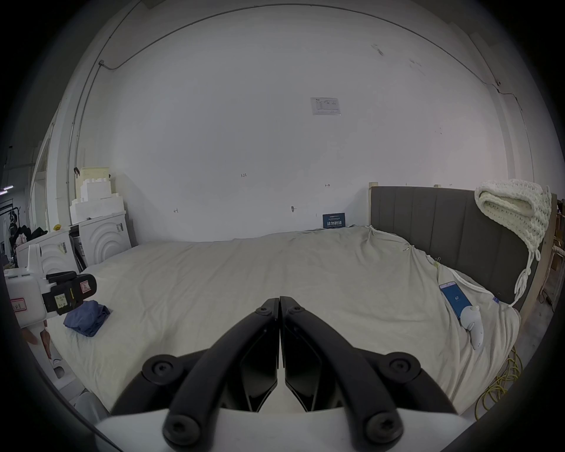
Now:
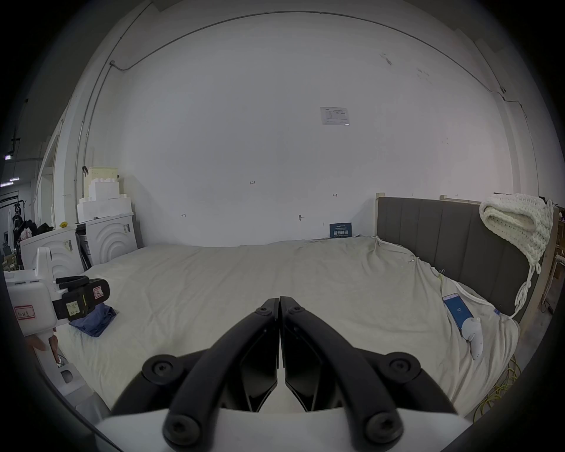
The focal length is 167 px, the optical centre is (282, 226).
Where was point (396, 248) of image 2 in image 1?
[390, 237]
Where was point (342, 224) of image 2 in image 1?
[335, 215]
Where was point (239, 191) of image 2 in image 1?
[231, 184]
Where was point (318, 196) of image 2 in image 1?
[310, 187]
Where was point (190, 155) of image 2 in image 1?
[180, 150]
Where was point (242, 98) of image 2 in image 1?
[231, 91]
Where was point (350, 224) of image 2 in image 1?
[343, 214]
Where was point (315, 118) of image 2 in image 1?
[306, 109]
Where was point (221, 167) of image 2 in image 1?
[212, 161]
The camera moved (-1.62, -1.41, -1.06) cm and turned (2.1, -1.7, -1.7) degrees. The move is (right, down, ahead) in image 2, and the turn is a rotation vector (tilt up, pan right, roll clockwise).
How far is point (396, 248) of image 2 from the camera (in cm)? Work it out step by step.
In image 1: (390, 237)
Lens distortion: too large to triangulate
Depth ≈ 74.7 cm
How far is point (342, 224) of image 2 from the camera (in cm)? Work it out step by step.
In image 1: (335, 215)
Lens distortion: small
Corrected for the turn = (335, 215) rotated by (-2.1, 1.7, 1.7) degrees = (341, 223)
Shift in x = 341 − 342 = -1 px, too small to triangulate
Depth ≈ 123.1 cm
